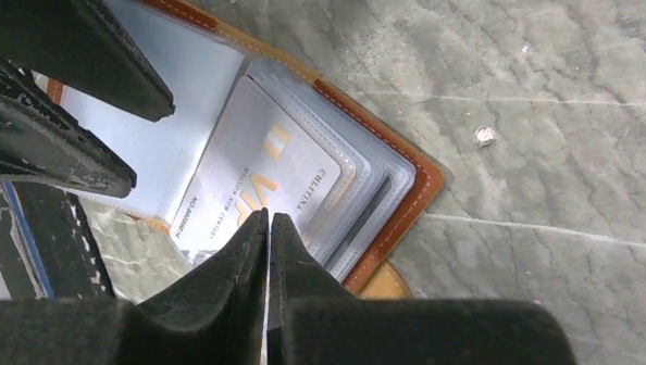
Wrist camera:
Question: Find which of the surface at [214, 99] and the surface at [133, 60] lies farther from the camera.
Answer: the surface at [214, 99]

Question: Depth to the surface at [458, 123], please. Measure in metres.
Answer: 0.154 meters

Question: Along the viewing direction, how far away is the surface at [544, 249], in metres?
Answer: 0.152 meters

